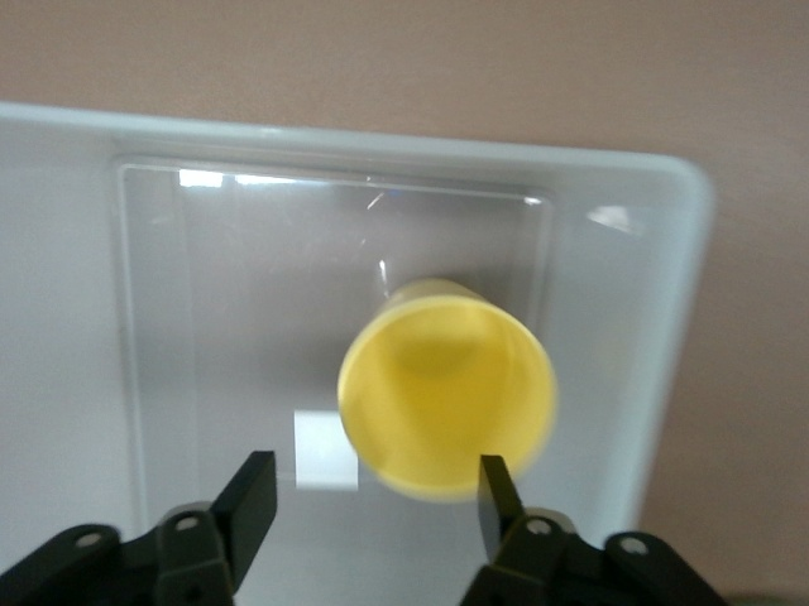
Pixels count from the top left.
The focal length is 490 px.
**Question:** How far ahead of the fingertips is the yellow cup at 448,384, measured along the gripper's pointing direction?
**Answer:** Close to 3.5 in.

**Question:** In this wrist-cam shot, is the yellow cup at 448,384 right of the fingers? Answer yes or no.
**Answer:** yes

